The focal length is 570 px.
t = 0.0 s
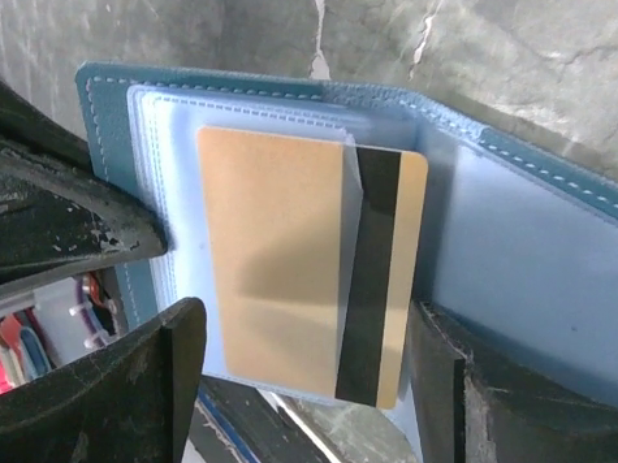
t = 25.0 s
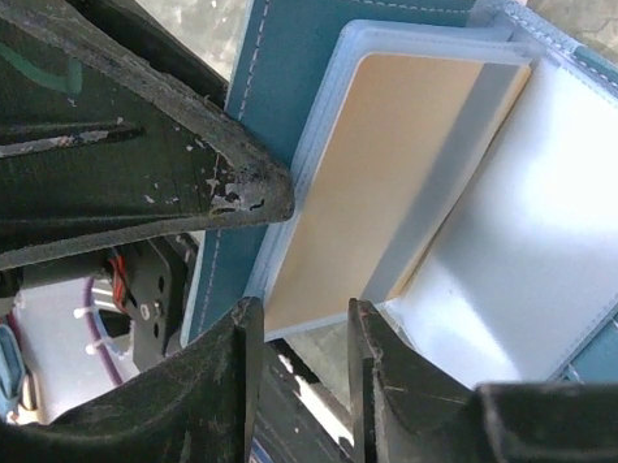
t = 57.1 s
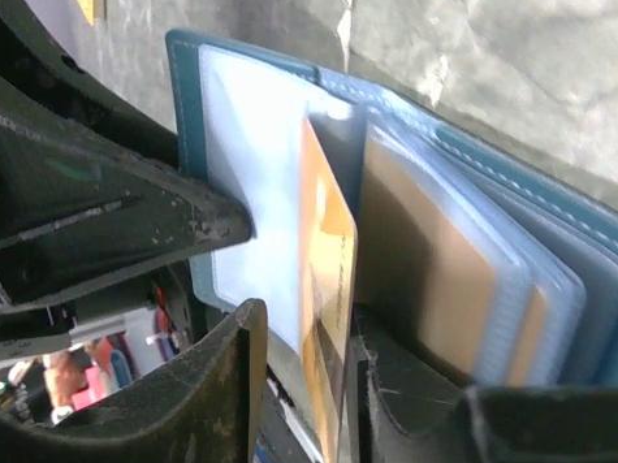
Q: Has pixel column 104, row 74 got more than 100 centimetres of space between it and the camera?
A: no
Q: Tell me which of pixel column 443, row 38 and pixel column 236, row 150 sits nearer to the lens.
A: pixel column 443, row 38
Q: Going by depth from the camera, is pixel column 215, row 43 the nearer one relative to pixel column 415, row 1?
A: no
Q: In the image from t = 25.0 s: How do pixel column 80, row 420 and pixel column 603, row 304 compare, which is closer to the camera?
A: pixel column 80, row 420
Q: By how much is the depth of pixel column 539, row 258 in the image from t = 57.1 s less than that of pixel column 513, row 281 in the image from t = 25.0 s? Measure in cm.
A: 5.3 centimetres
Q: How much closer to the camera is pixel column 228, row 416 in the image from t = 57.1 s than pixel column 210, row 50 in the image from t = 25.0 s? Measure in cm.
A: 15.3 centimetres
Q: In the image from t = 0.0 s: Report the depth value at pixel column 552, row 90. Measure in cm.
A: 10.6 centimetres
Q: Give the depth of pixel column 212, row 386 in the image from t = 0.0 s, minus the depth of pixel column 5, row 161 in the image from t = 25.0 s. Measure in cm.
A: 18.0 centimetres
